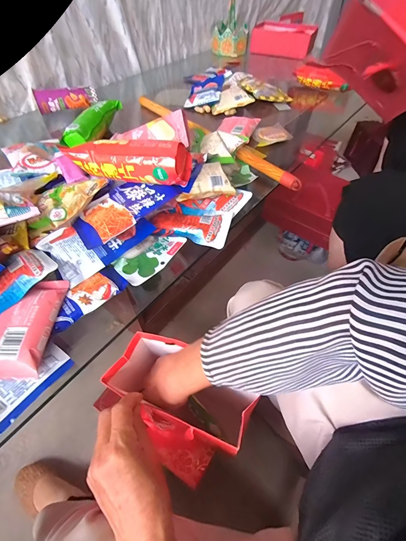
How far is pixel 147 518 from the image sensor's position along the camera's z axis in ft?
0.813

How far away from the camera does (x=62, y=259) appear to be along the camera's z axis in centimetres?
41.1

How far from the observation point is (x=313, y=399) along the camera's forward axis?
1.242 ft

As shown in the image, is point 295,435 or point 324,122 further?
point 324,122

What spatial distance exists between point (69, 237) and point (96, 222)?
0.047m

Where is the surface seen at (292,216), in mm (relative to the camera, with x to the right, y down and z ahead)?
(302, -183, 903)

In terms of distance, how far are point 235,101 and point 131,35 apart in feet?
1.614

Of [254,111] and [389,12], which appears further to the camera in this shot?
[254,111]

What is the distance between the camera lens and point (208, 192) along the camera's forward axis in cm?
49.4

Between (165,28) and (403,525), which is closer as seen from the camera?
(403,525)

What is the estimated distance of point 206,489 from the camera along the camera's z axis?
2.024 ft

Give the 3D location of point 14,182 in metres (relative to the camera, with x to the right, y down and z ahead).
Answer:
(-0.400, -0.187, 0.569)

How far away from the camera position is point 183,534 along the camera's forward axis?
0.314 meters

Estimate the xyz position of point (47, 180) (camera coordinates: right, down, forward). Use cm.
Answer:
(-31.0, -18.0, 53.5)

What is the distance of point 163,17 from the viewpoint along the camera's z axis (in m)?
1.014

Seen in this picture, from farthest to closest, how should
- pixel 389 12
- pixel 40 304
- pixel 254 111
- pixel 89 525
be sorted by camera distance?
pixel 254 111 > pixel 389 12 > pixel 40 304 > pixel 89 525

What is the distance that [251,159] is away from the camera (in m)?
0.609

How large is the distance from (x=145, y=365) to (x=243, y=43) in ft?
4.637

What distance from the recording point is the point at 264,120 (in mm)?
880

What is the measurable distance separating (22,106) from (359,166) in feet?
5.030

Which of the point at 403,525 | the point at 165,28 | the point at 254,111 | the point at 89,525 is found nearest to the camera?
the point at 403,525

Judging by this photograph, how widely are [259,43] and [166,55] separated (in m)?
0.435

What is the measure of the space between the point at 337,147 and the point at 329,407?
1551 millimetres
